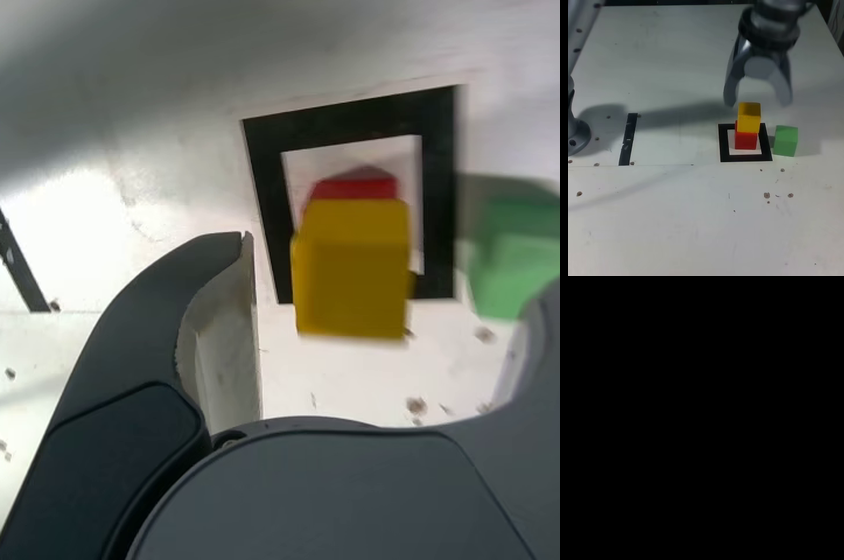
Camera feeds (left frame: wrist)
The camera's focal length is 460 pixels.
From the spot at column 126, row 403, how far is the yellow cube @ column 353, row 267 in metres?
about 0.109 m
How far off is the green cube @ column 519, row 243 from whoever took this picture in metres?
about 0.182 m
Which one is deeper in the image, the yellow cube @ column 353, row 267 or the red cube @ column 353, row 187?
the red cube
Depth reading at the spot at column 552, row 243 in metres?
about 0.179 m
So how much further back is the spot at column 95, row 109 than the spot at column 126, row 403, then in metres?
about 0.161 m
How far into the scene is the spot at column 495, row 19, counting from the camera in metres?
about 0.179 m
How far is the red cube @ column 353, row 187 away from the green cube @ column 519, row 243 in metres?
about 0.074 m
